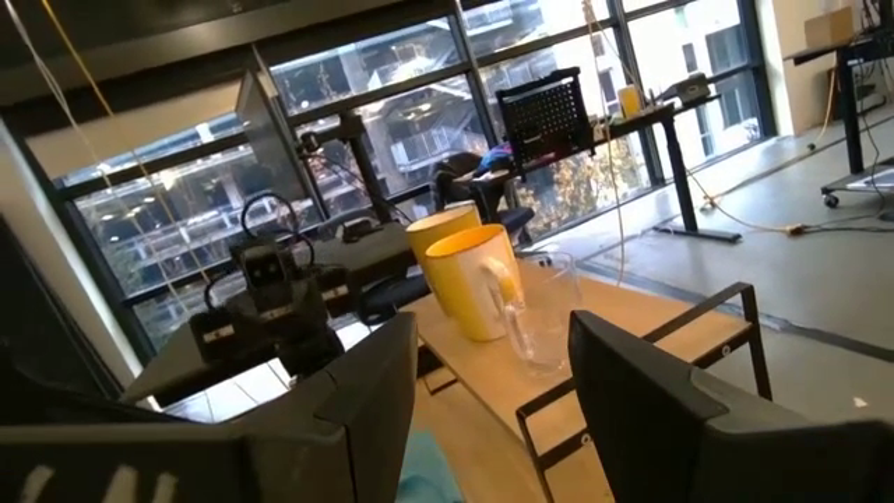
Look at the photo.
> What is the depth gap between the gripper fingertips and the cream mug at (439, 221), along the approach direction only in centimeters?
42.1
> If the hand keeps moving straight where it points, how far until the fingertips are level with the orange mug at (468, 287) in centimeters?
30.4
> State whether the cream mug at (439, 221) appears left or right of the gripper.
left
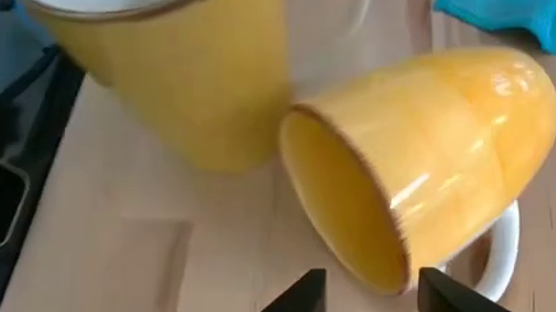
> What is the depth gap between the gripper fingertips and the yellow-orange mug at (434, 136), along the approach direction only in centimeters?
4.3
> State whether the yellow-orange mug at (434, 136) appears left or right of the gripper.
right
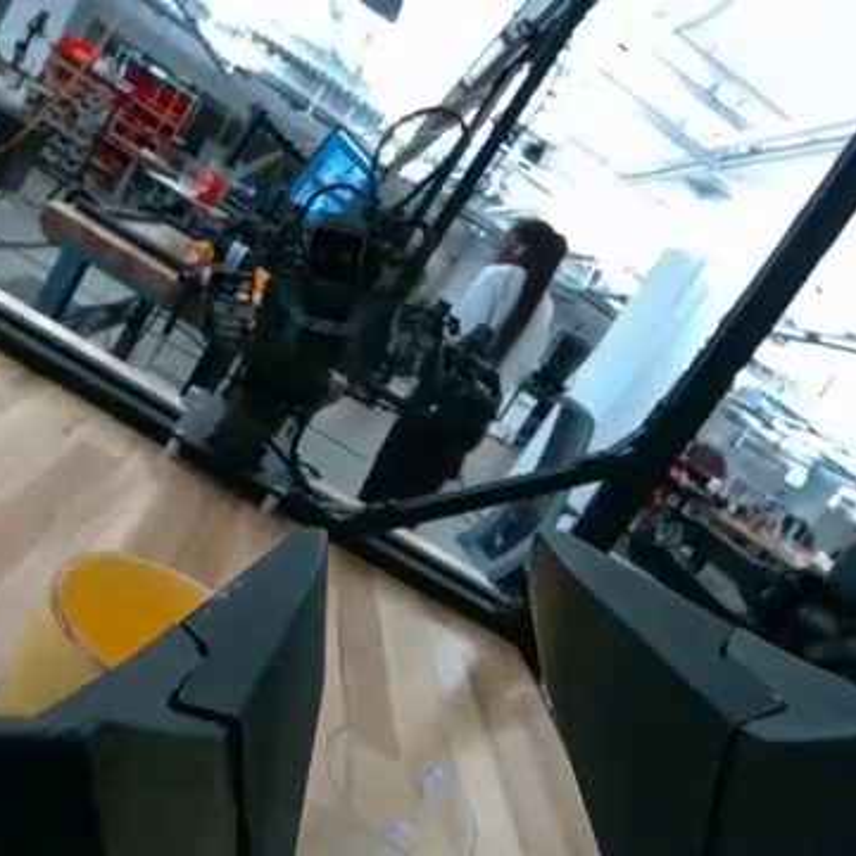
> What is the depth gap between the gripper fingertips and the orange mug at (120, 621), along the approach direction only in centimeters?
16.5
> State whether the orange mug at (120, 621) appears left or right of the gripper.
left
